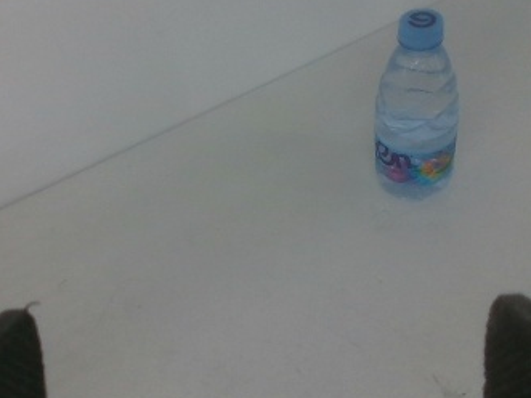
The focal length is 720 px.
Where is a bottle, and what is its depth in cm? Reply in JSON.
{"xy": [417, 98], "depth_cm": 53.2}
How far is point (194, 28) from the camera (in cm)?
66.1
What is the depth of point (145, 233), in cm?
62.9
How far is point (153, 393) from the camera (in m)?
0.520
